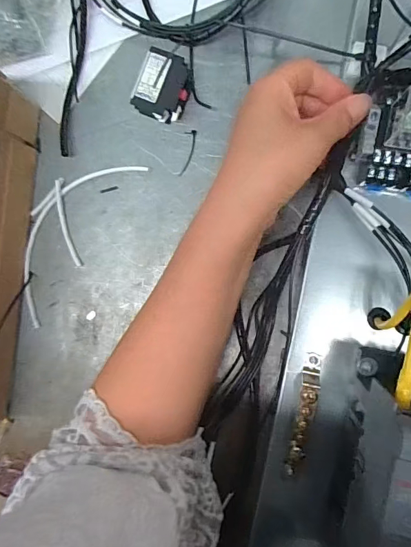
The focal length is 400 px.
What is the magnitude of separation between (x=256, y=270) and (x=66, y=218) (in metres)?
0.173

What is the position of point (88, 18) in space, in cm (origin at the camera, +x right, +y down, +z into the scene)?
(-10.0, -21.7, 34.4)

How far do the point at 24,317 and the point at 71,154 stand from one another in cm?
15.2

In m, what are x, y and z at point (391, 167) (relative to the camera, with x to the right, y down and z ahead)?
(0.132, -0.076, 0.286)

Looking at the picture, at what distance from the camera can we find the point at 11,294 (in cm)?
34.8

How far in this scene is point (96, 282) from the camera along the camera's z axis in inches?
14.06

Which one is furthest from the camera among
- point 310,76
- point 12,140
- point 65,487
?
point 12,140

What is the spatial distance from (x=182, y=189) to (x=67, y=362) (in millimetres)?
184

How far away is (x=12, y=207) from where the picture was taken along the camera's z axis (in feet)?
1.101

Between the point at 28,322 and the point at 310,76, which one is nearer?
the point at 310,76

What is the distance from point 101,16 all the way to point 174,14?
0.062 metres

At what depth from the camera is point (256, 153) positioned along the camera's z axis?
25.0cm

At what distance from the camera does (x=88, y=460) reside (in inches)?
10.04

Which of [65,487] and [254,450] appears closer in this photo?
[65,487]

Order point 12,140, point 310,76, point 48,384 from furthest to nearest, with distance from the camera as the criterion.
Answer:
point 48,384
point 12,140
point 310,76

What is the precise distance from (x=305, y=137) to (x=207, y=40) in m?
0.146

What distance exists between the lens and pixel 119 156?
0.349m

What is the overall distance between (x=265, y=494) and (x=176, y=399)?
13.7 cm

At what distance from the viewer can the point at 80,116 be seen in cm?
35.2

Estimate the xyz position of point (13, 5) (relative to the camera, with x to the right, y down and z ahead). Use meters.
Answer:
(-0.159, -0.222, 0.334)

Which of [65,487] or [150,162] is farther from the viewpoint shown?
[150,162]

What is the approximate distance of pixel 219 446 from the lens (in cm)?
34.0

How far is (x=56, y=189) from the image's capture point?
1.159ft
